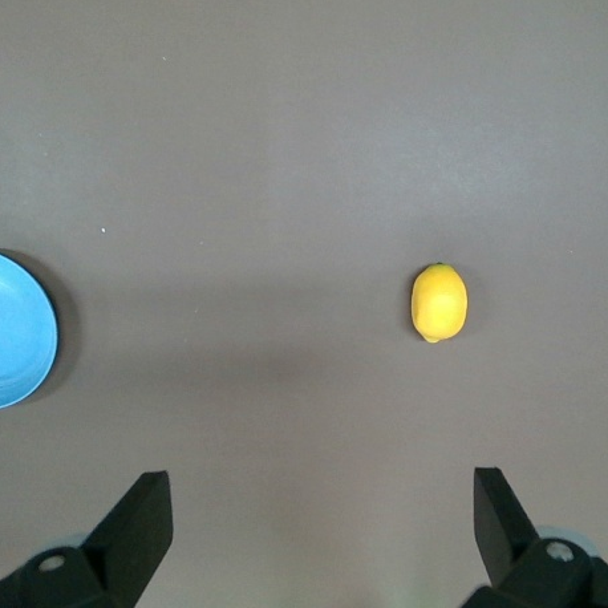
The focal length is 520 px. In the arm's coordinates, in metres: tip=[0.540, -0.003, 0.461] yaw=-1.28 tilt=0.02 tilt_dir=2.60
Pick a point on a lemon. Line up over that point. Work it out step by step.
Lemon: at (440, 296)
Where the gripper would land: (350, 290)
Error right in the picture: about 0.100 m
Error up in the picture: about -0.002 m
Picture right, in the arm's axes = (cos(yaw), sin(yaw)) = (cos(-1.28), sin(-1.28)) = (0.287, -0.958)
Picture up, in the arm's axes = (-sin(yaw), cos(yaw)) = (0.958, 0.287)
Move = error right * picture right + error up * picture up = 0.100 * (0.287, -0.958) + (-0.002) * (0.958, 0.287) = (0.027, -0.096) m
Target = tip + move = (0.540, -0.003) + (0.027, -0.096) = (0.567, -0.099) m
Distance to move = sqrt(0.027^2 + (-0.096)^2) = 0.100 m
Lined up to begin with (within 0.02 m)? 0.100 >= 0.02, so no
